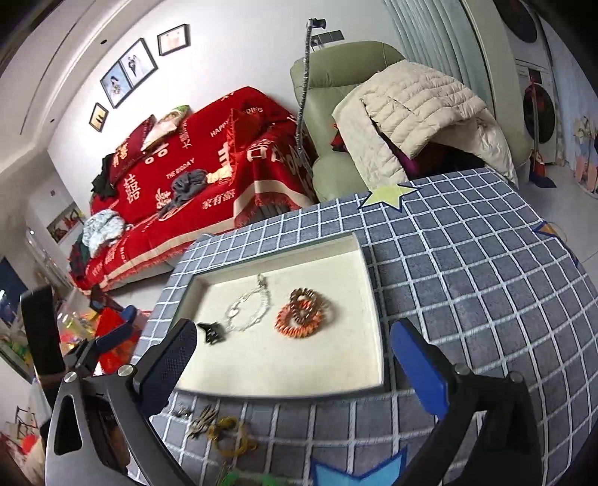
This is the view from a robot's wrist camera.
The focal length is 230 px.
If I drew a straight line from the spot at pixel (247, 98) to the spot at pixel (409, 225), how long would it be in cm? A rough figure will do. Spell it out.
=> one hundred forty-eight centimetres
Can you measure the spot at pixel (346, 343) to the spot at pixel (365, 278) in cm? A rough figure will do. Spell it out.
=> nine centimetres
How far away does the spot at pixel (231, 92) sit from the point where this was shot in cm? A rough figure will do. Spell it out.
=> one hundred thirty centimetres
How far away does the spot at pixel (409, 225) sit from the point where this was shot in cm? A rough figure will do. Spell it out.
=> thirty-two centimetres
The spot at pixel (164, 140) further away than the spot at pixel (365, 278)?
=> yes
